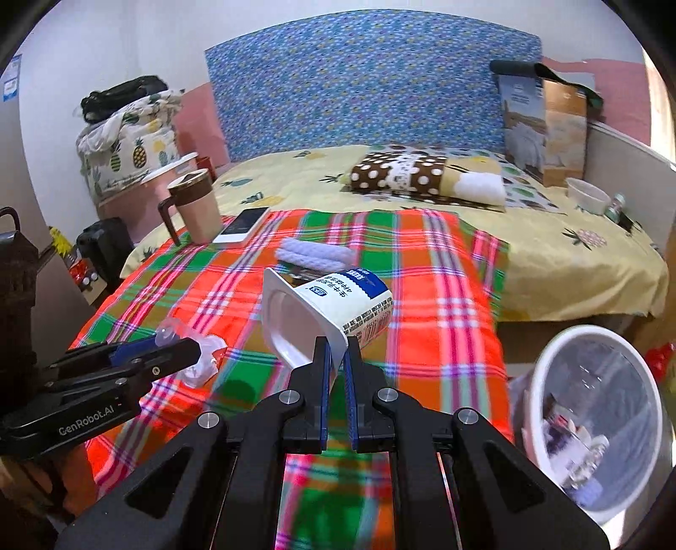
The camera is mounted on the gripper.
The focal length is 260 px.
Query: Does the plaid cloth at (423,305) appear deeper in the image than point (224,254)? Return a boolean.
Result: false
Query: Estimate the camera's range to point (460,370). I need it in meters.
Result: Close to 0.207 meters.
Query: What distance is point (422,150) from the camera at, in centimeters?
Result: It's roughly 115.3 centimeters from the lens.
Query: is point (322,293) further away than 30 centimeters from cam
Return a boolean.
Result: false
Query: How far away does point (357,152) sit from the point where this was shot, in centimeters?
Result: The camera is 117.8 centimeters from point (357,152).
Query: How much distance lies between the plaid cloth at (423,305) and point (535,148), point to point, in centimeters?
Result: 114.0 centimeters or so.
